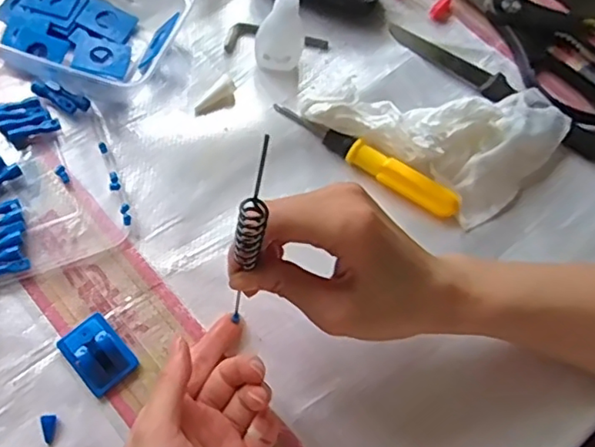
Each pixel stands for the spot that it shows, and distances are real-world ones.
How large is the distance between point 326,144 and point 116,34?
0.606ft

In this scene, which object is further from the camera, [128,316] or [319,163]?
[319,163]

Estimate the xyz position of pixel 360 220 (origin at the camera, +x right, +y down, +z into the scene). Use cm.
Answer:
(2.7, -0.1, 28.3)

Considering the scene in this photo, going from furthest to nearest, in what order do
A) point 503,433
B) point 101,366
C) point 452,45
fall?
point 452,45
point 503,433
point 101,366

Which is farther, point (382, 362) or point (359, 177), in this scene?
point (359, 177)

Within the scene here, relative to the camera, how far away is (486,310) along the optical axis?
1.090 feet

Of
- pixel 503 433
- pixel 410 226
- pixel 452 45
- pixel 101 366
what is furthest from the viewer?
pixel 452 45

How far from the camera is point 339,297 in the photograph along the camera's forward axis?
0.298m

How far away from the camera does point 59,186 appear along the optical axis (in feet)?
1.282

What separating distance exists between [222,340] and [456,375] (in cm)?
14.8

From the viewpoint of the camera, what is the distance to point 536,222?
0.446m

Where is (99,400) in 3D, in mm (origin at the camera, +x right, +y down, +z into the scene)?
(-120, 108, 335)

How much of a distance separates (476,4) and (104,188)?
33.9cm

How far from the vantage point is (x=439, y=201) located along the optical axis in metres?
0.424

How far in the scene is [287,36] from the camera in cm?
44.9

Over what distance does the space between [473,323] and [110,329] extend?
0.209m

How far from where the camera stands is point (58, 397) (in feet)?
1.087

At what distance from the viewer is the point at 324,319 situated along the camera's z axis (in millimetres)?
301

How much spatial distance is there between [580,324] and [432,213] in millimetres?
118

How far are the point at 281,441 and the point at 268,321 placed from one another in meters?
0.074

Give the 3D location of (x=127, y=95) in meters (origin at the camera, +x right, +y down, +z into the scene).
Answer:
(-0.131, -0.098, 0.439)

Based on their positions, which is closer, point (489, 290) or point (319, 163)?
point (489, 290)

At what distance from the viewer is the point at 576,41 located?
518 millimetres
